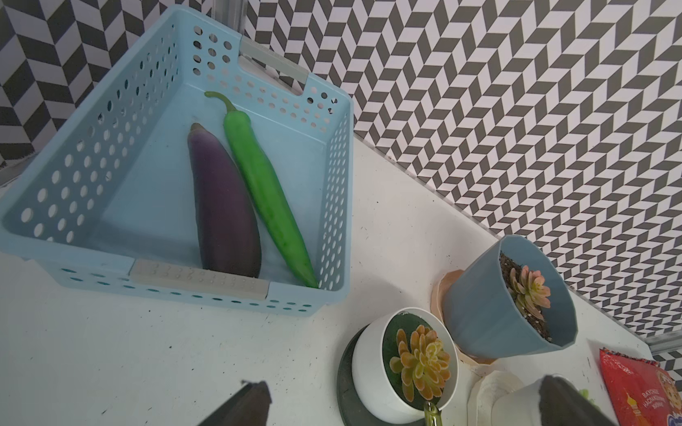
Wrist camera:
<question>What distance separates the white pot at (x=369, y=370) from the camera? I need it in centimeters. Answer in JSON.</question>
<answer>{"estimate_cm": 25}</answer>
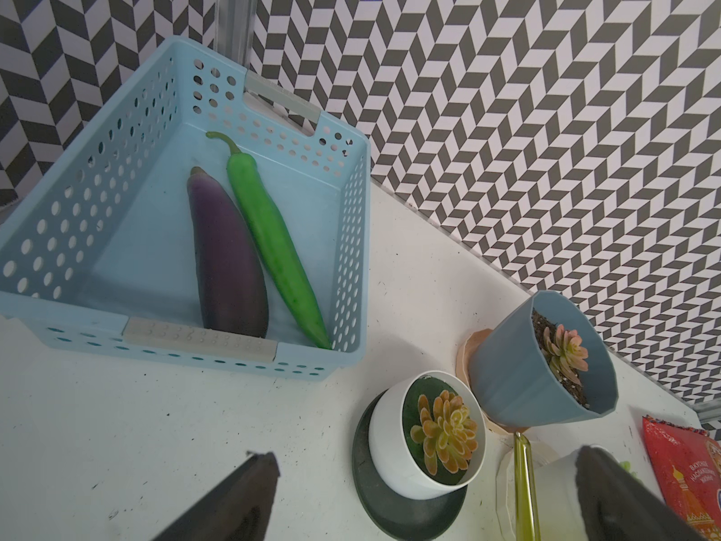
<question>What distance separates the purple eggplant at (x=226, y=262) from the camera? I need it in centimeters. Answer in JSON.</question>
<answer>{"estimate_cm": 30}</answer>
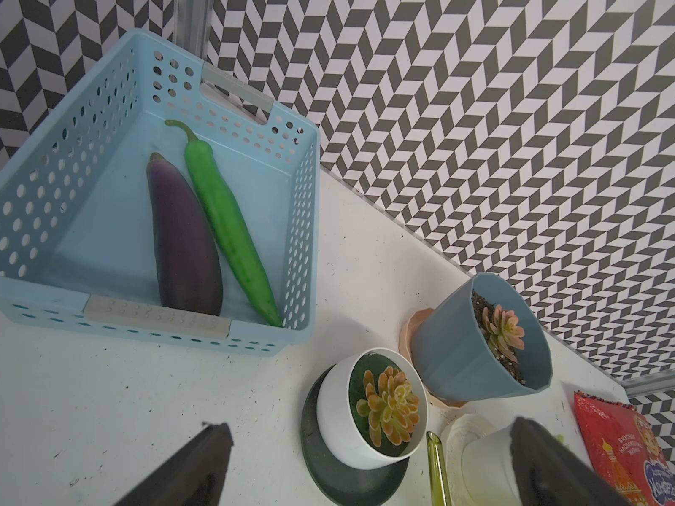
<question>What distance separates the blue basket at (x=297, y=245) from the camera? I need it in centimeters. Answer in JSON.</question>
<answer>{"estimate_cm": 35}</answer>
